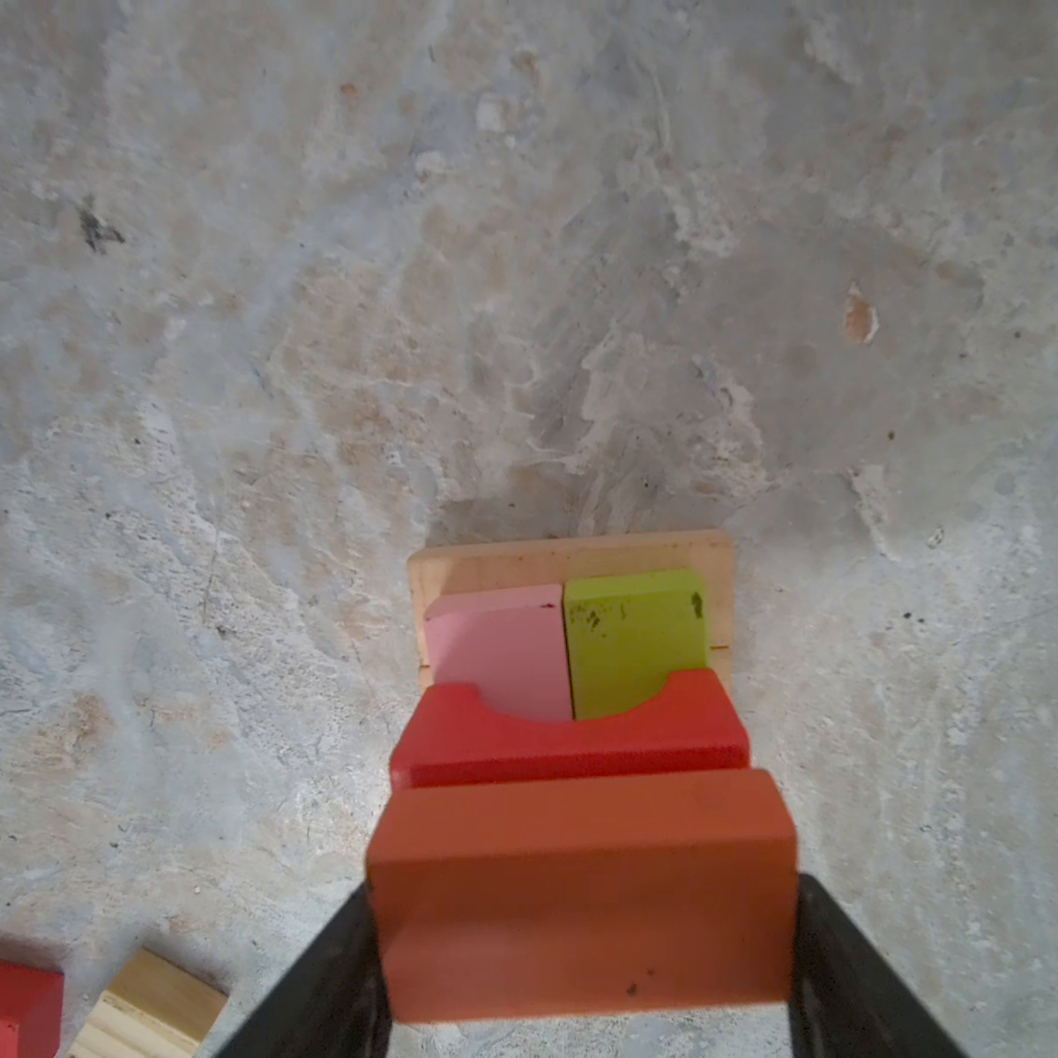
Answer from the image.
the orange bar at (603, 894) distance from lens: 83 millimetres.
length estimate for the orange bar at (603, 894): 59 millimetres.
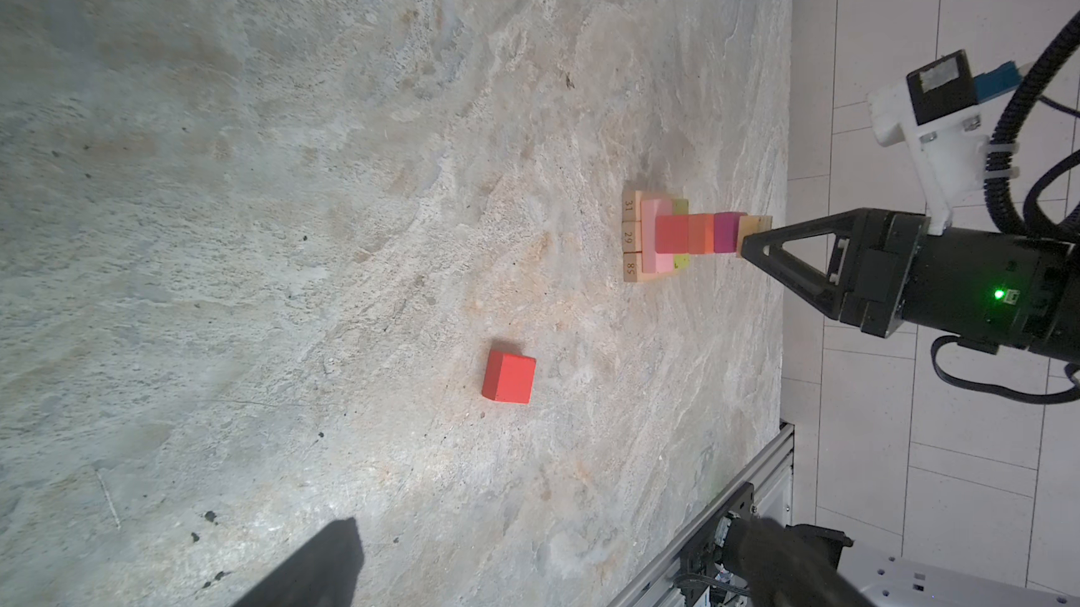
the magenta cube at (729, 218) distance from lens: 360 millimetres.
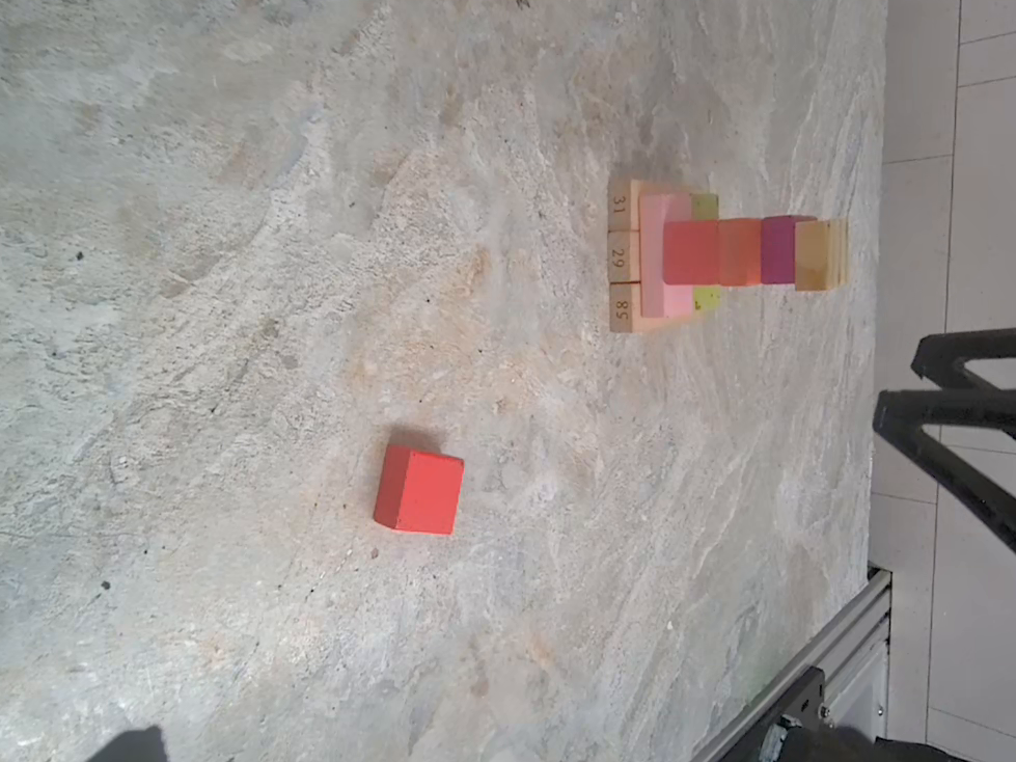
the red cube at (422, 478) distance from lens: 275 millimetres.
